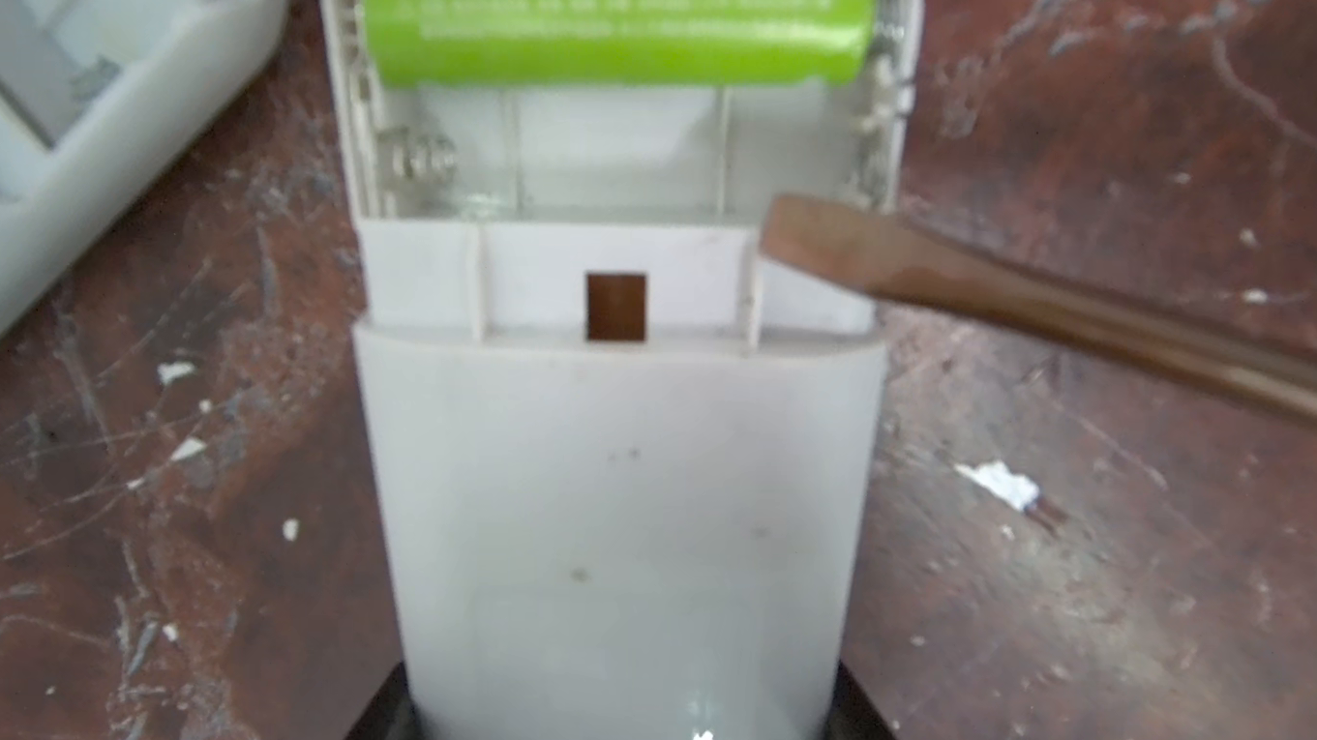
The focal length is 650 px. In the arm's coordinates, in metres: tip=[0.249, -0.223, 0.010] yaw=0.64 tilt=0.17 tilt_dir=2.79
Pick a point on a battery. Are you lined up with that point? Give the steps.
Battery: pixel (686, 18)
Where the gripper would land: (622, 705)
Offset right in the image ≈ 0.006 m
Offset up in the image ≈ 0.084 m
Image right, in the arm's axes = (cos(yaw), sin(yaw)) = (cos(0.64), sin(0.64)) = (0.802, 0.597)
Image up, in the arm's axes = (-sin(yaw), cos(yaw)) = (-0.597, 0.802)
Move = offset right × image right + offset up × image up = 0.006 × (0.802, 0.597) + 0.084 × (-0.597, 0.802) = (-0.045, 0.071) m
Goal = tip + move = (0.249, -0.223) + (-0.045, 0.071) = (0.204, -0.152) m
Distance to move = √((-0.045)² + 0.071²) = 0.084 m
Lined up (within 0.02 m)? 0.084 ≥ 0.02, so no
